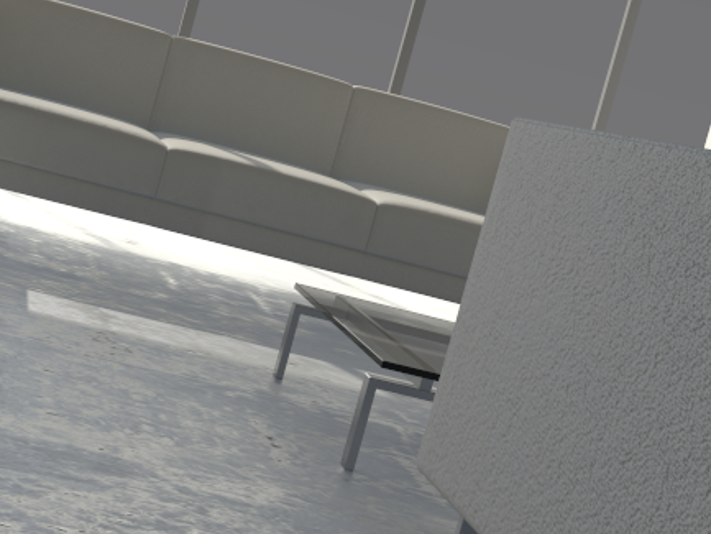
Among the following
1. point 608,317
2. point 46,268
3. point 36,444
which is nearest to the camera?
point 608,317

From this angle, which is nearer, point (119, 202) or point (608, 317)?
point (608, 317)

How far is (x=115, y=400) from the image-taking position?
93.5 inches

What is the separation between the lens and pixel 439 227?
12.6ft

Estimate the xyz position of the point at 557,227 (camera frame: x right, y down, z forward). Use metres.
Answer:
(0.21, -0.04, 1.53)

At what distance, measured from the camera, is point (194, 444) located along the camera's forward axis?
7.34ft

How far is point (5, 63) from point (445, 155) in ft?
4.40

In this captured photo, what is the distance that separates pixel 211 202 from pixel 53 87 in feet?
2.50

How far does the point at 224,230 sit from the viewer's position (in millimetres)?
3718

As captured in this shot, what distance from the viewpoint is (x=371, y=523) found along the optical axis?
2086 mm

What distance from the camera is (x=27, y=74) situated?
4115mm

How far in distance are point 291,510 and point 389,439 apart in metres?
0.67

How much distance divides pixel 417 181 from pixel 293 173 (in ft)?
2.47

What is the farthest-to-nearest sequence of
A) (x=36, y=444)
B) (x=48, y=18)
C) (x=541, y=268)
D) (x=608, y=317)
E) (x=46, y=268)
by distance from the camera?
(x=48, y=18), (x=46, y=268), (x=36, y=444), (x=541, y=268), (x=608, y=317)

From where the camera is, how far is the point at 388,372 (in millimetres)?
3438

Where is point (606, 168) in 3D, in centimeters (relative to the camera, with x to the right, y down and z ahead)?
(25, -10, 145)

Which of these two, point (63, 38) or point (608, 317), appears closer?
point (608, 317)

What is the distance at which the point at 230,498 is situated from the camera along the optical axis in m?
2.00

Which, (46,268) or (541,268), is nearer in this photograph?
(541,268)

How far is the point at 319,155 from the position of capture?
4.35m

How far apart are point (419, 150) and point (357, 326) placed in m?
1.86

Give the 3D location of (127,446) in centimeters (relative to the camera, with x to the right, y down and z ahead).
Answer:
(-33, 26, 211)

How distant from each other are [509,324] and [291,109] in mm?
2789
